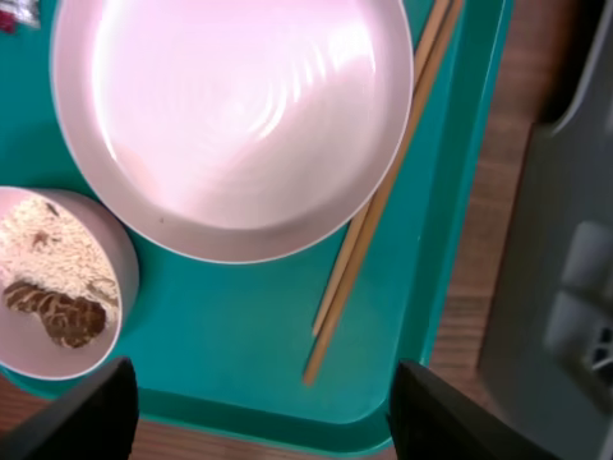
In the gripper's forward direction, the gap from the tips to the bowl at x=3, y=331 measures 141 millimeters.
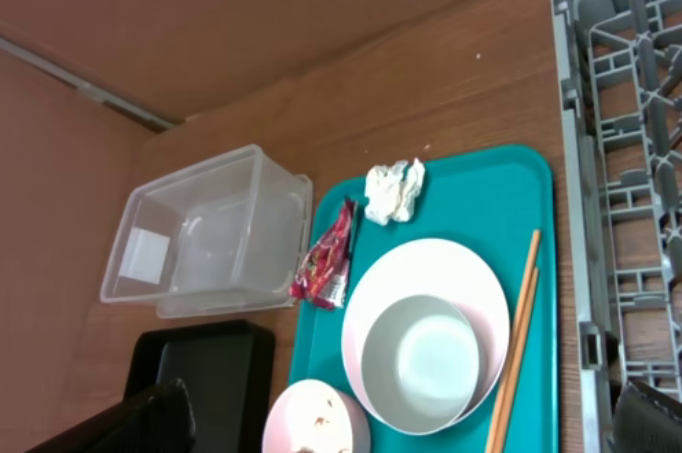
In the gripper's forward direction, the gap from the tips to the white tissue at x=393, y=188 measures 398 millimeters.
